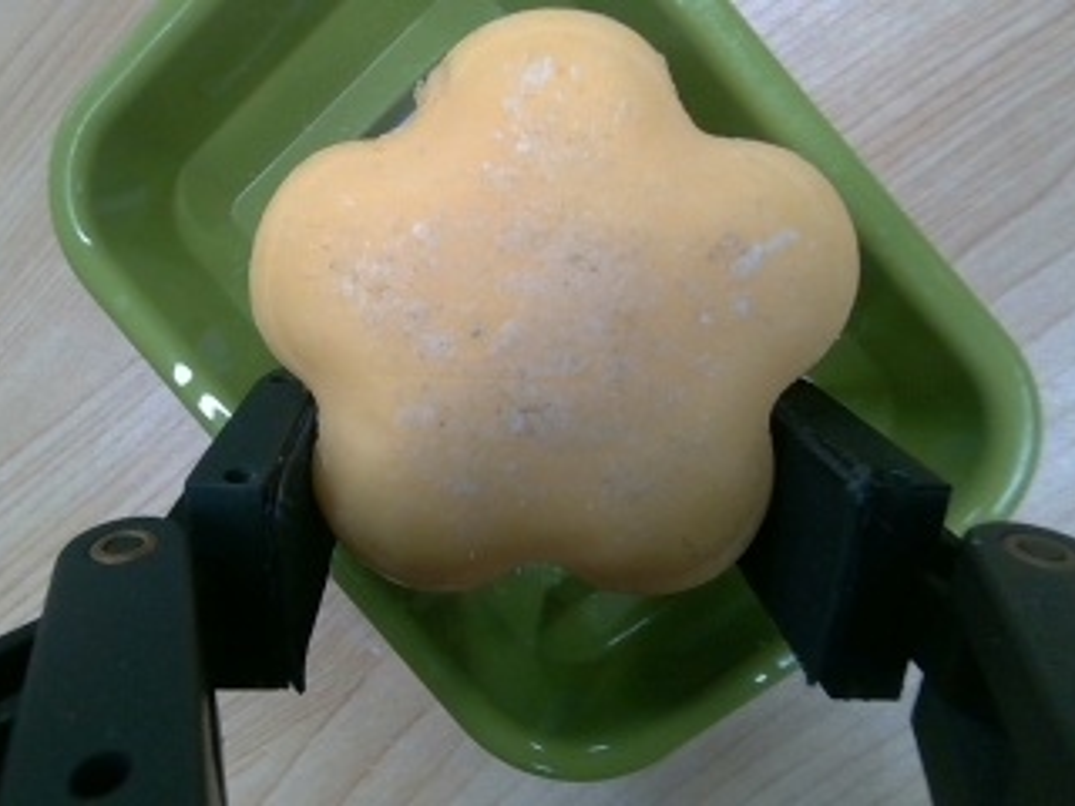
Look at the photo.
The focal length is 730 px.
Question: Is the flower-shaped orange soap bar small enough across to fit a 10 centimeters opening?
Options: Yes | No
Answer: Yes

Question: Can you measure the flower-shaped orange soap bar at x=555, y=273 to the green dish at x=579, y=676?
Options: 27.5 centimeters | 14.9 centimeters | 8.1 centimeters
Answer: 8.1 centimeters

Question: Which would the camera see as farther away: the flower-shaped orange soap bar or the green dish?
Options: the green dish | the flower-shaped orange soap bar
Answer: the green dish

